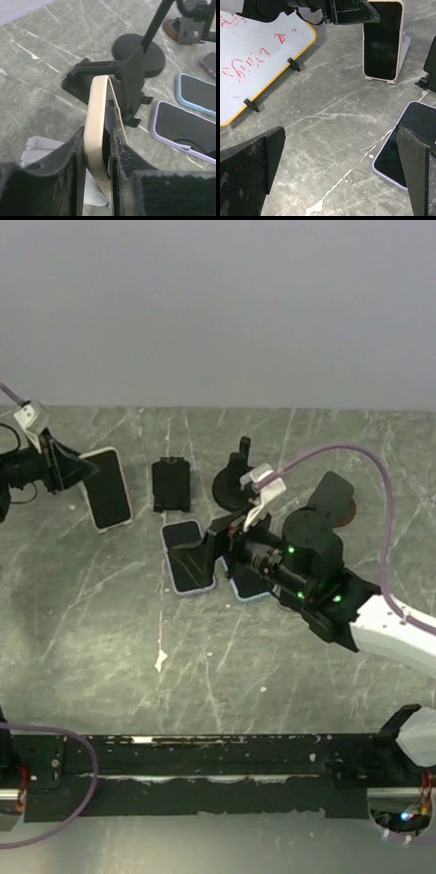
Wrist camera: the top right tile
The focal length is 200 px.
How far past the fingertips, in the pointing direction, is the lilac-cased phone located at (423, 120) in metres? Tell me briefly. Around 0.120 metres to go.
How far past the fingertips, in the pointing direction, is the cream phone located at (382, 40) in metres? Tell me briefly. Around 0.255 metres to go.
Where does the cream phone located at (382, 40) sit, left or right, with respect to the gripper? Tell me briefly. Right, that's it.
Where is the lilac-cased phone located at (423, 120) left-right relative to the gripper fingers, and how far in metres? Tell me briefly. Estimate: 0.136 metres right.
